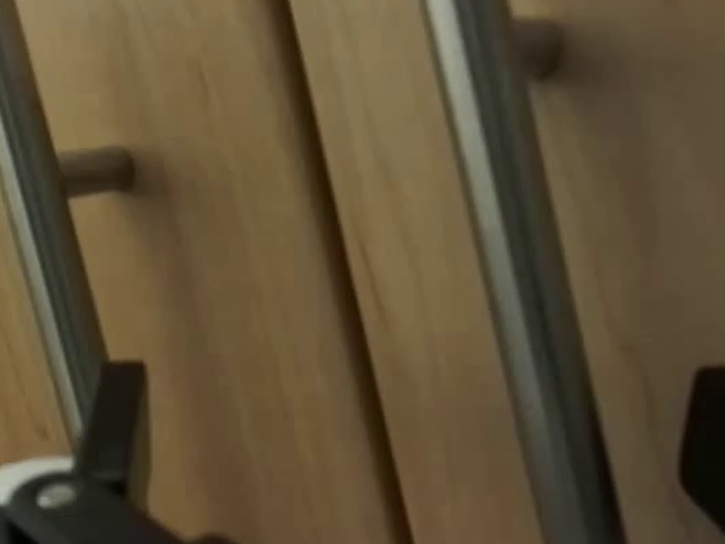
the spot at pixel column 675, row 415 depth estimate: 17 cm
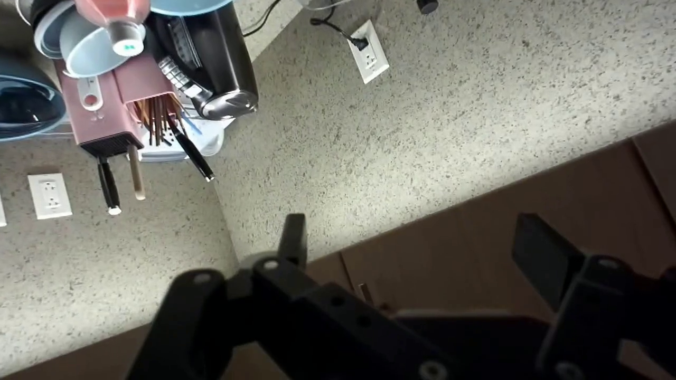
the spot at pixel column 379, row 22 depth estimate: 84 cm
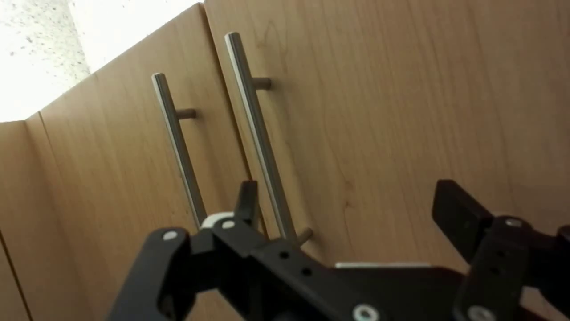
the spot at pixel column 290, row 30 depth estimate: 24 cm
